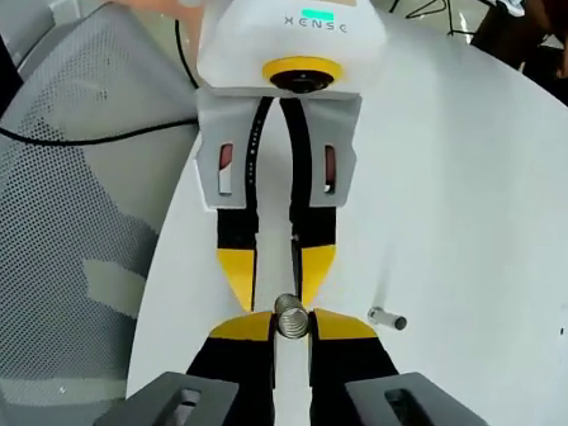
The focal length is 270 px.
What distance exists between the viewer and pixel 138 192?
9.71 inches

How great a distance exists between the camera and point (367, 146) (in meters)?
0.279

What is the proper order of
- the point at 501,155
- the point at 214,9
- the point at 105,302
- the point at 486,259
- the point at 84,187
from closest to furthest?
the point at 214,9 → the point at 84,187 → the point at 105,302 → the point at 486,259 → the point at 501,155

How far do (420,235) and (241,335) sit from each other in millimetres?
228

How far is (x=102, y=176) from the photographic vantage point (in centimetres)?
20.7

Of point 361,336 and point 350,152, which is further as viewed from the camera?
point 350,152

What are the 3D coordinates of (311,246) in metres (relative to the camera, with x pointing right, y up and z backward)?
(0.015, -0.019, -0.150)

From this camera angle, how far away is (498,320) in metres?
0.226

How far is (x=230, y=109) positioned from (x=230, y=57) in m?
0.051

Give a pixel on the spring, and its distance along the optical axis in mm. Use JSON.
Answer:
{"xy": [290, 316], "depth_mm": 120}

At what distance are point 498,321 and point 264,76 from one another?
350 mm

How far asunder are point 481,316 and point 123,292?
396 millimetres

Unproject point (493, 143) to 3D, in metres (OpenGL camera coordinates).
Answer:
(0.299, 0.092, -0.286)

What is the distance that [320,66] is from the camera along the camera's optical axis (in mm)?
71

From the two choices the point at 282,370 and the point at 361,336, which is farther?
the point at 282,370

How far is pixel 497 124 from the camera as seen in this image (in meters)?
0.296

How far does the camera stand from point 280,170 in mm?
269

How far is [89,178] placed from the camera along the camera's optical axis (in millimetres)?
196
